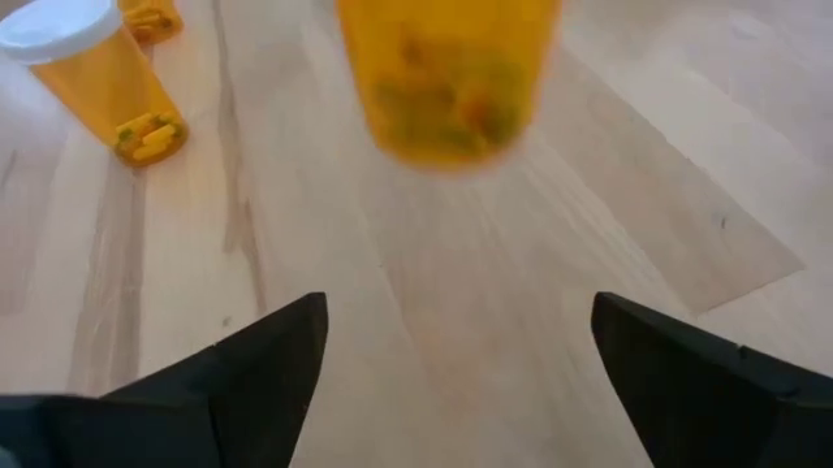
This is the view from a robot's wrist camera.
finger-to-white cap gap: 7.4 inches
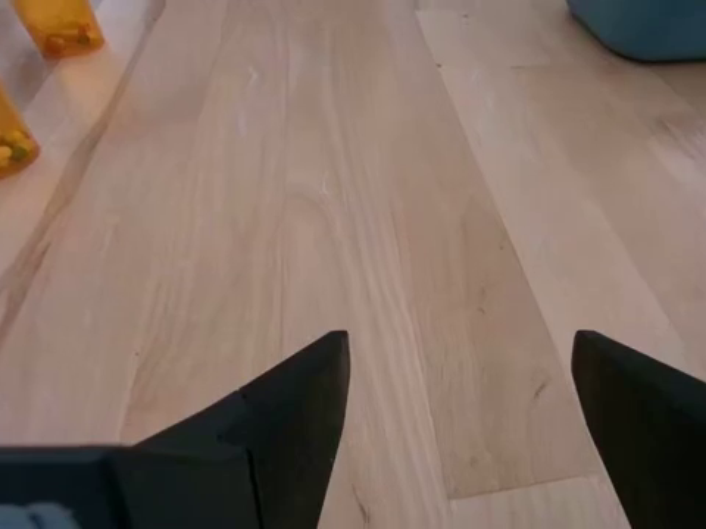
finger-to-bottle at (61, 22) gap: 13.2 inches
